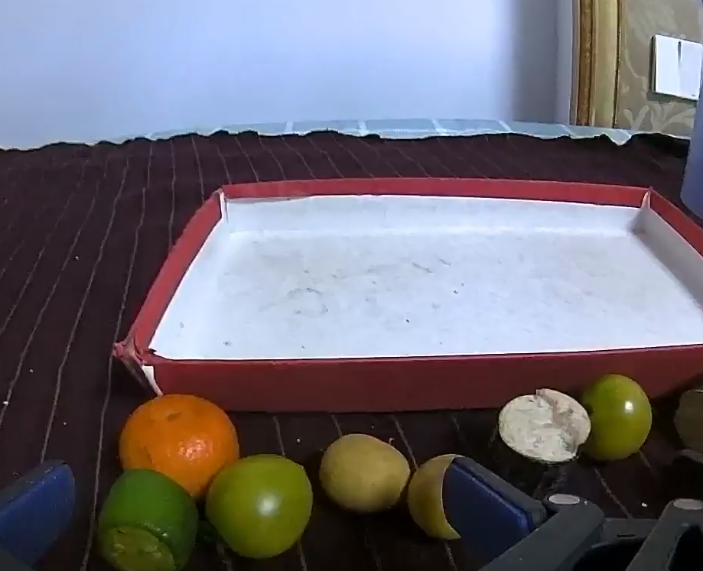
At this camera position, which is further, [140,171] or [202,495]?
[140,171]

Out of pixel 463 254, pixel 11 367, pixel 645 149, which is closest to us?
pixel 11 367

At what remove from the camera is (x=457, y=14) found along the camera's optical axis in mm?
846

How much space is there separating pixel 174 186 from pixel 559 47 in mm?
680

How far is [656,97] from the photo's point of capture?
2.516 ft

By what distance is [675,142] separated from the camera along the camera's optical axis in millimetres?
599

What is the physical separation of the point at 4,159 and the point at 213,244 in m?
0.471

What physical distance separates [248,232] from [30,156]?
42.4 centimetres

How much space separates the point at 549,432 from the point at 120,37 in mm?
982

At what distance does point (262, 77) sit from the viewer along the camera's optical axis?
0.922 m

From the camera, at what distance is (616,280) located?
33.0 cm

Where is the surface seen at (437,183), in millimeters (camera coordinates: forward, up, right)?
(382, 69, 59)

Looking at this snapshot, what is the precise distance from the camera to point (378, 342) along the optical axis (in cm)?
27.7

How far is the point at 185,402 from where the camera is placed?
196 millimetres

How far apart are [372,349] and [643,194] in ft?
0.842

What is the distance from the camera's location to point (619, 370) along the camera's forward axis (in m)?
0.220

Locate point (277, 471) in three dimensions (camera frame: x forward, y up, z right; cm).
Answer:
(17.0, -5.8, -2.2)

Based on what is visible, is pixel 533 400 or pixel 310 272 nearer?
pixel 533 400

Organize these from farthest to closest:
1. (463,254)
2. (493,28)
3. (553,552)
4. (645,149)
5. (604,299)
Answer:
(493,28), (645,149), (463,254), (604,299), (553,552)

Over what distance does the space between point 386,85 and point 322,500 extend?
833 mm

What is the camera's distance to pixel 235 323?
0.950ft

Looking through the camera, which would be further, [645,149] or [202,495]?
[645,149]

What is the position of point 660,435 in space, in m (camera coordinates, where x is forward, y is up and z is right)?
(0.217, -0.061, 0.137)
